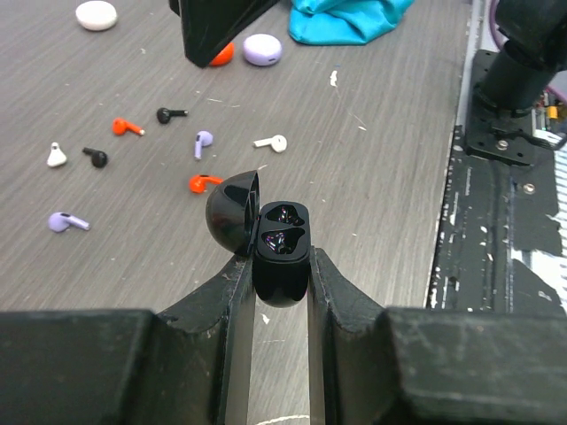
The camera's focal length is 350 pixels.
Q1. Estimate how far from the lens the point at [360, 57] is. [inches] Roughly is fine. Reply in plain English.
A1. The point at [360, 57] is at a depth of 18 in.

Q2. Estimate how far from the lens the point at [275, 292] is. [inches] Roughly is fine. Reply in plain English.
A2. The distance from the camera to the point at [275, 292] is 5 in.

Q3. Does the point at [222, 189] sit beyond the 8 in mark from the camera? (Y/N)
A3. N.

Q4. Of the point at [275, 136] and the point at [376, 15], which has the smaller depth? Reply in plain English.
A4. The nearer to the camera, of the point at [275, 136] and the point at [376, 15], is the point at [275, 136].

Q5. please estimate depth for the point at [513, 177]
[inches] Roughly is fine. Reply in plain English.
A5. From the lens, the point at [513, 177] is about 14 in away.

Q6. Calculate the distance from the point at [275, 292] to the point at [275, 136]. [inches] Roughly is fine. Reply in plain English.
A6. The 3D distance between the point at [275, 292] and the point at [275, 136] comes to 10 in.

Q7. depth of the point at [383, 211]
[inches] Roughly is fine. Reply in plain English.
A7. In camera coordinates, the point at [383, 211] has a depth of 13 in.

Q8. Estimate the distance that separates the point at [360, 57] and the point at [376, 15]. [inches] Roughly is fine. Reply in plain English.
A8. Straight-line distance, the point at [360, 57] to the point at [376, 15]: 3 in.

